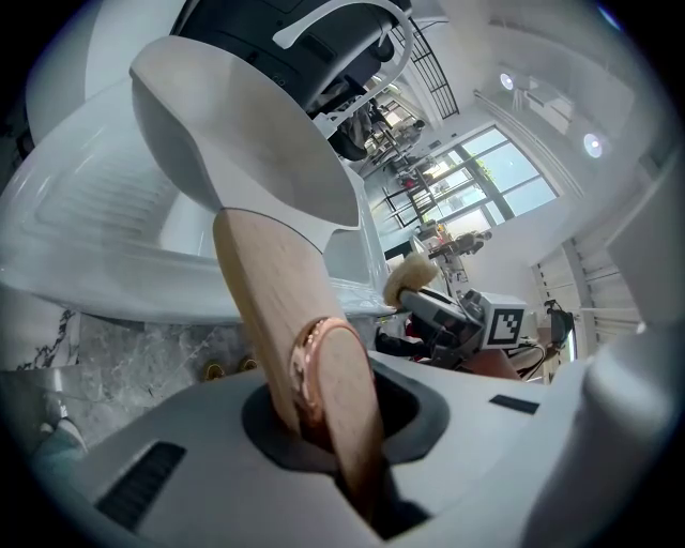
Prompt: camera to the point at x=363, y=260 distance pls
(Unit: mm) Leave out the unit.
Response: 378

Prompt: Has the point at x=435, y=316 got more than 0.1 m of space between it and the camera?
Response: Yep.

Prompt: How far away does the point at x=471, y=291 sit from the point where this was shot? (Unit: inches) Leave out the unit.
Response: 8.8

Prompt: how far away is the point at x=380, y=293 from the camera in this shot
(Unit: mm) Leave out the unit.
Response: 362

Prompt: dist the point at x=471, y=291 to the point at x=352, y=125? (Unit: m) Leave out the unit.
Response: 1.239

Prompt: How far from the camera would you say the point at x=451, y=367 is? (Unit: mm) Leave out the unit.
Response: 194

